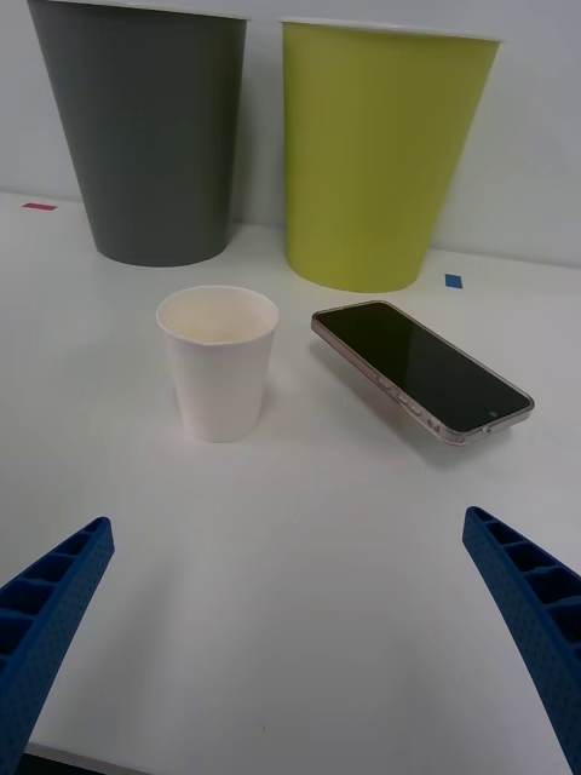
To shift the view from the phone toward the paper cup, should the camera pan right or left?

Left.

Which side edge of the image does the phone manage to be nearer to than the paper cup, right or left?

Right.

